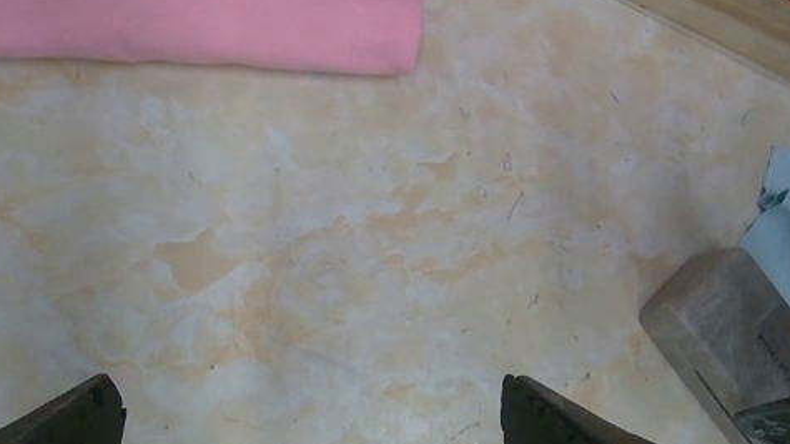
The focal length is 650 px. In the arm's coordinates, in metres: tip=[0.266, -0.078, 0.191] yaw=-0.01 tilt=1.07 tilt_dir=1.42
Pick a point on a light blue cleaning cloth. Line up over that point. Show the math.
Light blue cleaning cloth: at (789, 238)
Spot straight below the gripper: (231, 412)
Error right in the picture ≈ 0.360 m
Error up in the picture ≈ 0.112 m
Picture right, in the arm's axes = (cos(yaw), sin(yaw)) = (cos(-0.01), sin(-0.01)) = (1.000, -0.010)
Picture up, in the arm's axes = (-sin(yaw), cos(yaw)) = (0.010, 1.000)
Move = error right · picture right + error up · picture up = 0.360 · (1.000, -0.010) + 0.112 · (0.010, 1.000) = (0.361, 0.108) m
New position = tip + move = (0.266, -0.078) + (0.361, 0.108) = (0.627, 0.030) m
Length of the move = √(0.361² + 0.108²) = 0.377 m
Lined up before the move (within 0.02 m)? 0.377 ≥ 0.02, so no
